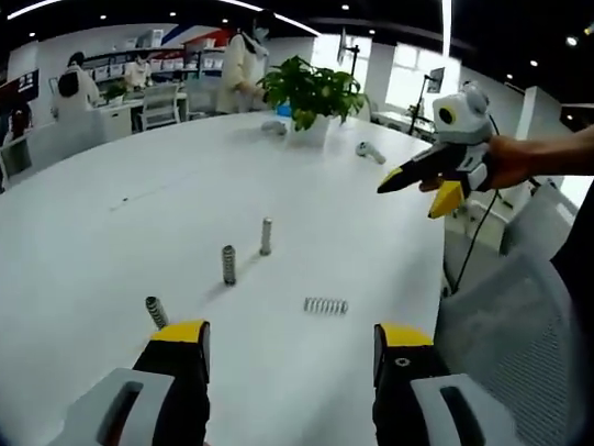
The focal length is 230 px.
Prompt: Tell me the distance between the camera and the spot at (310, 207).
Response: 46.3 centimeters

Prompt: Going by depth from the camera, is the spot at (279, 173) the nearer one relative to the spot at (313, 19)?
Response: Yes

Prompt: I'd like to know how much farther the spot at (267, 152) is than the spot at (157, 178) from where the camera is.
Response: 23.3 centimeters

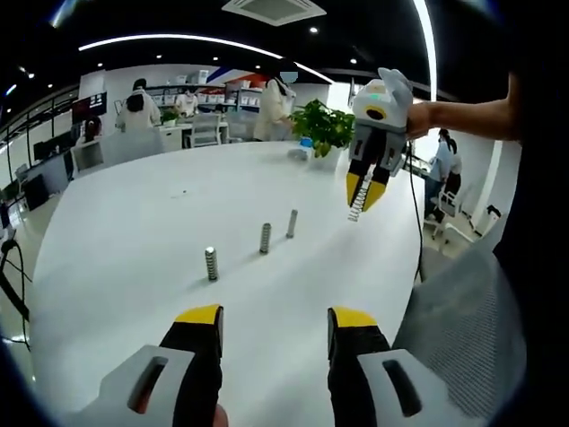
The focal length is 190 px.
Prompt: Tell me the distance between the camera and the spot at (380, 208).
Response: 59.6 centimeters

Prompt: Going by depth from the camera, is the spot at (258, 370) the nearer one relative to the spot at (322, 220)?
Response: Yes

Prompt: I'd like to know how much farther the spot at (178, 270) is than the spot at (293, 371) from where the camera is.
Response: 9.9 centimeters

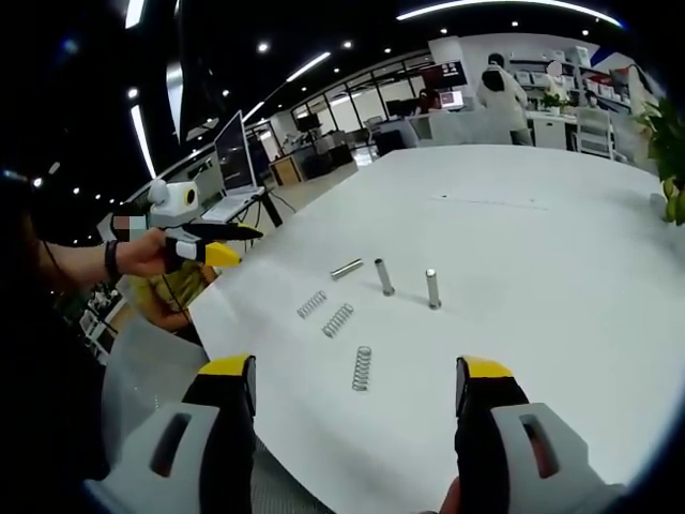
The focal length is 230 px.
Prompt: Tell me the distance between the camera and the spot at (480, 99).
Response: 162.1 centimeters

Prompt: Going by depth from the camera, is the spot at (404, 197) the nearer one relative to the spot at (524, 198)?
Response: No

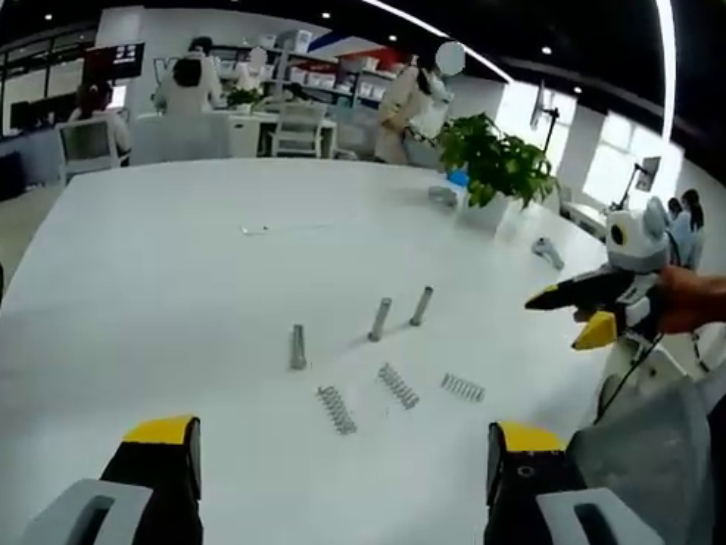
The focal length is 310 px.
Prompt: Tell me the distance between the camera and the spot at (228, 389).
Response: 26.2 centimeters

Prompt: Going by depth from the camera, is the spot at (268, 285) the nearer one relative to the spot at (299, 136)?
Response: Yes

